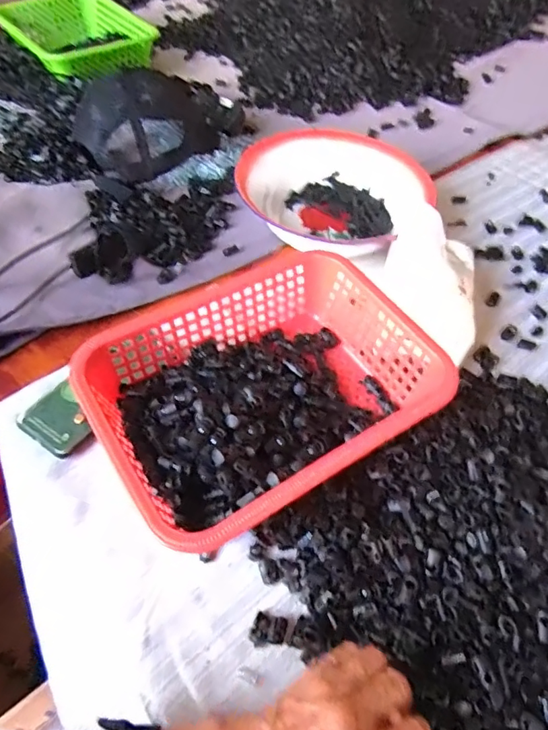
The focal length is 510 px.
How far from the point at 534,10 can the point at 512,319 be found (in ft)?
3.490

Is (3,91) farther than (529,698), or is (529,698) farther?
(3,91)

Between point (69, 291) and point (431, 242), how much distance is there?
416mm

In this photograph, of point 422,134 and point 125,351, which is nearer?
point 125,351

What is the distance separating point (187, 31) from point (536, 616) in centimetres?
119.4

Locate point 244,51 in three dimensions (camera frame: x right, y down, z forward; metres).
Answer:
(-0.058, -0.609, 0.996)

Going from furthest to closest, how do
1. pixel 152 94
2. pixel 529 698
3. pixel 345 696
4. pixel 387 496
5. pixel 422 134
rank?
pixel 422 134 > pixel 152 94 > pixel 387 496 > pixel 529 698 > pixel 345 696

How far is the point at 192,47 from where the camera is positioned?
1.040 m

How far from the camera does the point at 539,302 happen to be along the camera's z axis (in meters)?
0.625

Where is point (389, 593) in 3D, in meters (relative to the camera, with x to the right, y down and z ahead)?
(0.090, 0.178, 0.399)

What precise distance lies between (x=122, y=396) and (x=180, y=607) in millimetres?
194

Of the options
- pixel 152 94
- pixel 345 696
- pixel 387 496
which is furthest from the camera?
pixel 152 94

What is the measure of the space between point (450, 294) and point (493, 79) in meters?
0.726

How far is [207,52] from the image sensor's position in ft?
3.351

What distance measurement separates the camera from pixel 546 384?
55.0 cm

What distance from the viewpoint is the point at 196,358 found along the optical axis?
51.0 centimetres

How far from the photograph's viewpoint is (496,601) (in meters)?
0.380

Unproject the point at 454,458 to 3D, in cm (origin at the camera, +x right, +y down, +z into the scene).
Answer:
(15.8, 8.2, 45.0)

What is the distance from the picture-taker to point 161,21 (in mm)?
1114

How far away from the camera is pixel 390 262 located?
23.23 inches

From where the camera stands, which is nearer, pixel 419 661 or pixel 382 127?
pixel 419 661

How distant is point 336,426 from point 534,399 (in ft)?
0.679

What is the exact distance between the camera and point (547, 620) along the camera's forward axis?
36.9cm
